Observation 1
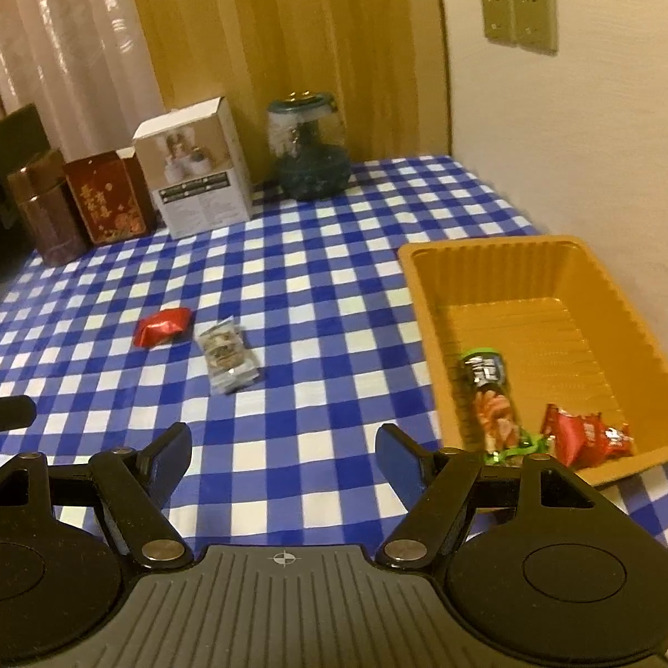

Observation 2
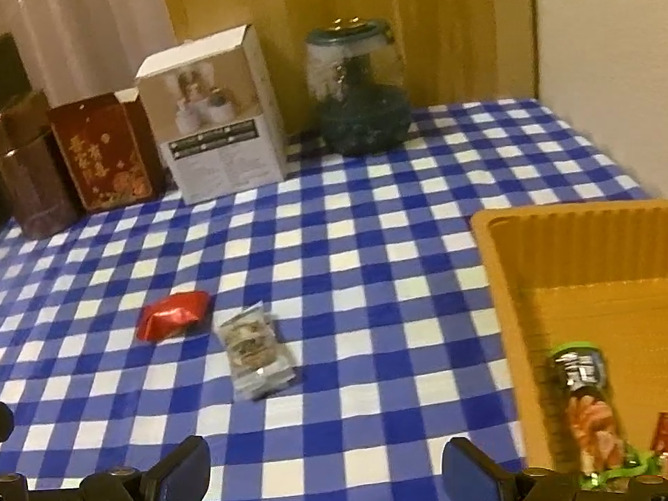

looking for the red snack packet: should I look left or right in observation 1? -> left
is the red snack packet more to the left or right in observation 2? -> left
